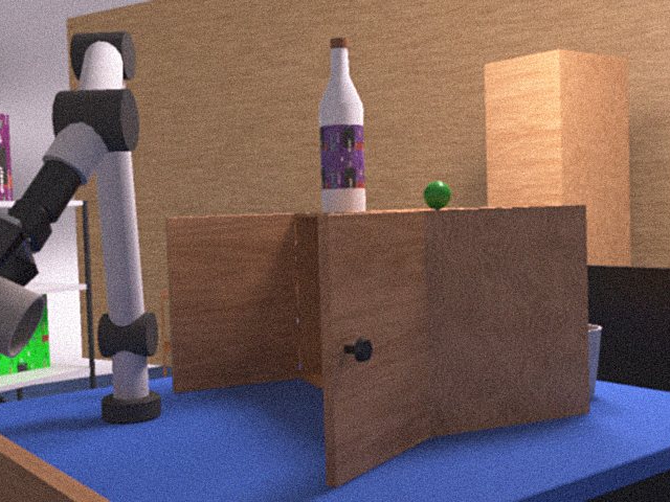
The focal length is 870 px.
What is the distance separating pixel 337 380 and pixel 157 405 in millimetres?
471

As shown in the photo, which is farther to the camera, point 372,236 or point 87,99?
point 372,236

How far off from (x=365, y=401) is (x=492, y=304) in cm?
28.1

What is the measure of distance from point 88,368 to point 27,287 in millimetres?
259

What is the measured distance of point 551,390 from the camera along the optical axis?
1265 mm

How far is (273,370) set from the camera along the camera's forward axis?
1605 mm

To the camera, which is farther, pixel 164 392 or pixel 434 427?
pixel 164 392

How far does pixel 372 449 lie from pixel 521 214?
0.410 meters

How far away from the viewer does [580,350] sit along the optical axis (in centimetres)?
128.3

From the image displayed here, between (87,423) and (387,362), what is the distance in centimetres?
53.2

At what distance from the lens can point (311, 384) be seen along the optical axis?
62.10 inches

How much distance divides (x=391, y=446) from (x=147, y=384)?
0.457 m

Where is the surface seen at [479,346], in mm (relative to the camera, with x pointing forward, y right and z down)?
(1216, 203, 134)

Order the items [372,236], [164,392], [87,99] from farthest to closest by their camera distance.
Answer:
[164,392], [372,236], [87,99]

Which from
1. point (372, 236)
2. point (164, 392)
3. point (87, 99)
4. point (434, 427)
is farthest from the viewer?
point (164, 392)

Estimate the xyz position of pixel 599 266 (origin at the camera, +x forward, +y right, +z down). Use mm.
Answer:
(1722, 525, 30)

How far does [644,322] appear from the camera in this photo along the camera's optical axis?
1.648 metres

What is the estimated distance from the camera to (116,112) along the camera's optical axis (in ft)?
3.076

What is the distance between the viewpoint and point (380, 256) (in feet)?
3.496

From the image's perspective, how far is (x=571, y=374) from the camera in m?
1.278

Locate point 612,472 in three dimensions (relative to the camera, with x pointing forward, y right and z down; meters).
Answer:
(1.030, 0.330, 0.263)

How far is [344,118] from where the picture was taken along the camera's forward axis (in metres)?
1.491

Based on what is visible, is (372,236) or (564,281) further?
(564,281)
